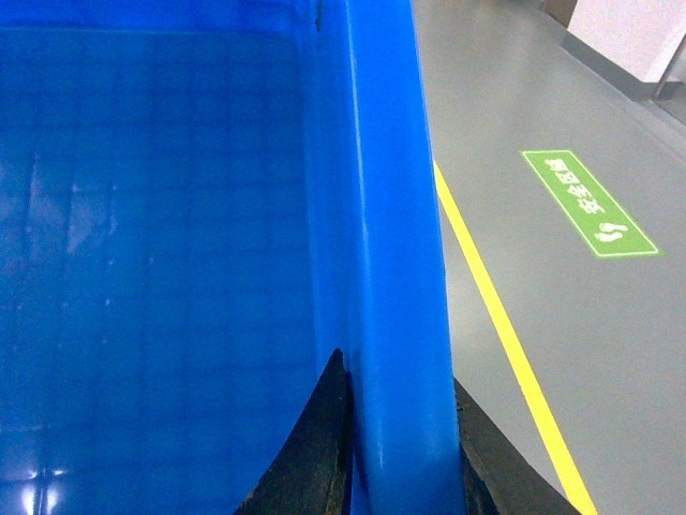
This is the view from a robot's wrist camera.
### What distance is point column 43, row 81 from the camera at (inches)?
Around 9.9 inches.

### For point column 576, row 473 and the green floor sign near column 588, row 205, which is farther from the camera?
The green floor sign near column 588, row 205.

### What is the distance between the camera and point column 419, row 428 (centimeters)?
Around 6.9 centimeters.

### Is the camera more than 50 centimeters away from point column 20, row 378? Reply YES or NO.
NO.

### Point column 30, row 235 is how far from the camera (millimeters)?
Around 229 millimeters.

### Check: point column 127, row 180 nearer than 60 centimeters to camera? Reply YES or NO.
YES.

